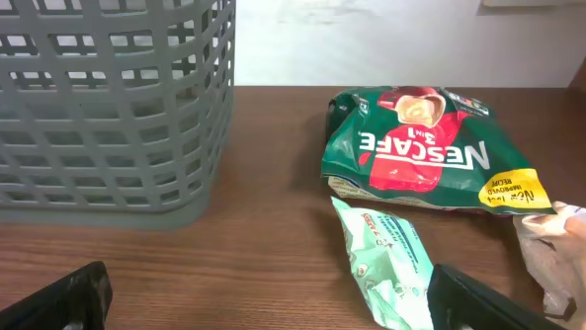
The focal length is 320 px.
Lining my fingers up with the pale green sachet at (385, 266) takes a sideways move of 8.8 centimetres right.
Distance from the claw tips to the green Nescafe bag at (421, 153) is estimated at 27.4 centimetres.
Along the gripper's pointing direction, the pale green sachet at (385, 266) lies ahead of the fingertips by 11.7 centimetres.
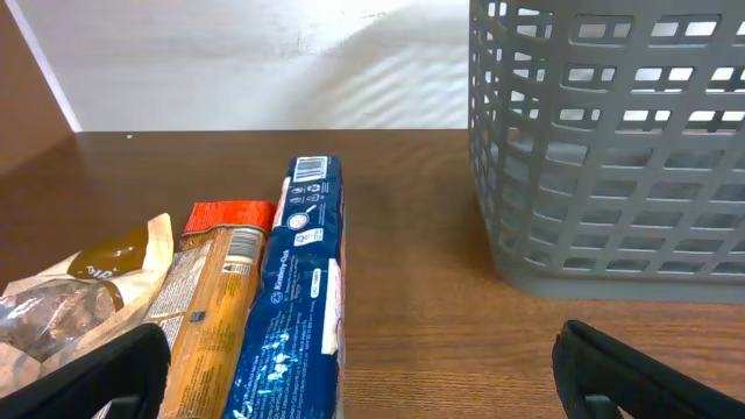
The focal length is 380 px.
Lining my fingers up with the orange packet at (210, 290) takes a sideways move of 12.5 centimetres left.
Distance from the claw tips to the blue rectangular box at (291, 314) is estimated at 13.2 centimetres.
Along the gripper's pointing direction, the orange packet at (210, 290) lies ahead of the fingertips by 16.0 centimetres.
